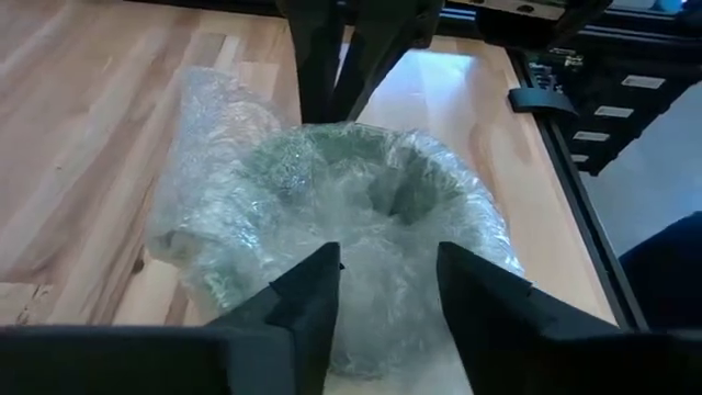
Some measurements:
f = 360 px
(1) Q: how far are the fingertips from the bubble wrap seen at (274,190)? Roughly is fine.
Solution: 6 centimetres.
